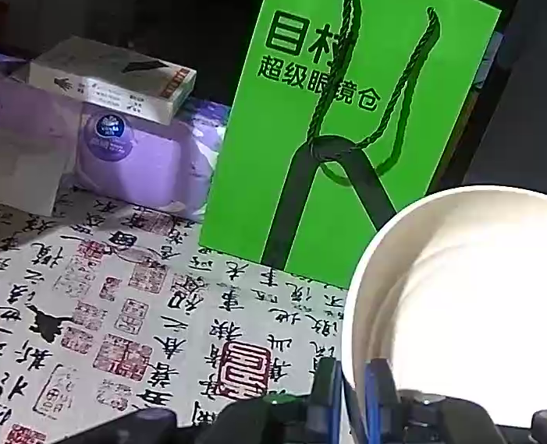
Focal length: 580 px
Estimate how far the point at (426,19) lies from the point at (181,177) in the physical scene.
A) 10 inches
B) 5 inches
C) 19 inches
D) 37 inches
Answer: A) 10 inches
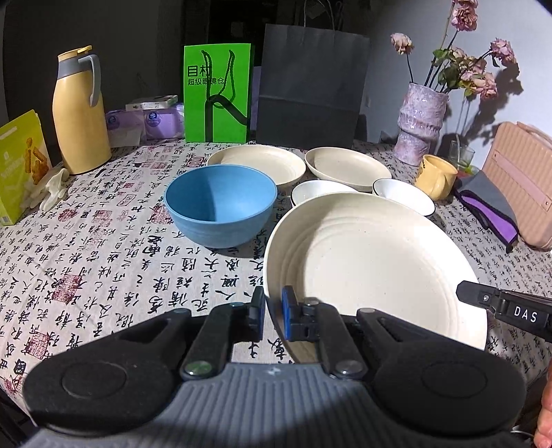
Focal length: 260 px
Estimate how far the point at (346,283) lies from the point at (376,223) in the physical scene.
A) 1 inch
B) 3 inches
Answer: B) 3 inches
